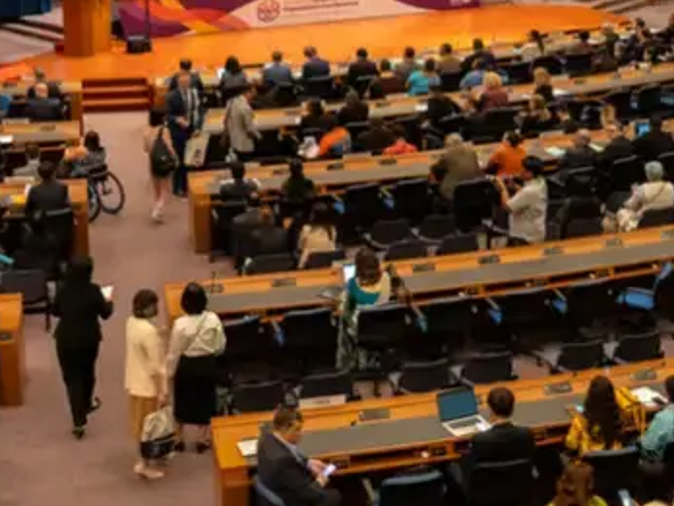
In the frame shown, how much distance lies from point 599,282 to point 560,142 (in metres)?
4.17

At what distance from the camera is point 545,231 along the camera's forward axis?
14163mm

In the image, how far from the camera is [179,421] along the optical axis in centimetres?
1095

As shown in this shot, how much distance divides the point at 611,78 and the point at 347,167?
227 inches

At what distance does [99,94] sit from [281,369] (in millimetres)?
10284

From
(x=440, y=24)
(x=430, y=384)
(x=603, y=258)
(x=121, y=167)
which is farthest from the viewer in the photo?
(x=440, y=24)

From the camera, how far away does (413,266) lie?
12.4 meters

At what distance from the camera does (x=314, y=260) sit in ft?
41.7

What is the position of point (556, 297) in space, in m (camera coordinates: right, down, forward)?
(1.83, 0.37, 12.27)

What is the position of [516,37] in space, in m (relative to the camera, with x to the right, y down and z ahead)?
(3.11, -3.73, 25.35)

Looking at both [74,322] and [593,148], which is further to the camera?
[593,148]

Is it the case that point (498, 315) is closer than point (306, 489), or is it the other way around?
point (306, 489)

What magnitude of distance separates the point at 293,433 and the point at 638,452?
7.21ft

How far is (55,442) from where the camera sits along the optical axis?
11.2 meters

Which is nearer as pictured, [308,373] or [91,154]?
[308,373]

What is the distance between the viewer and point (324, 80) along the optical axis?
1919 centimetres

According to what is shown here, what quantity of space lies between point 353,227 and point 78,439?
4.69 metres

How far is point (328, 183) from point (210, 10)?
35.9 ft

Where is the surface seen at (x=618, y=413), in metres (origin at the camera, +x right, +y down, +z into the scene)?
(1.79, 1.02, 9.41)

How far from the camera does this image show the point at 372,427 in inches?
380

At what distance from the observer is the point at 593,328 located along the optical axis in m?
13.4

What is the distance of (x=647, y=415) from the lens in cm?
970

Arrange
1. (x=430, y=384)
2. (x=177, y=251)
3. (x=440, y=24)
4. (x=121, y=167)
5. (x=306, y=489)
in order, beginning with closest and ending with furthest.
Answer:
1. (x=306, y=489)
2. (x=430, y=384)
3. (x=177, y=251)
4. (x=121, y=167)
5. (x=440, y=24)
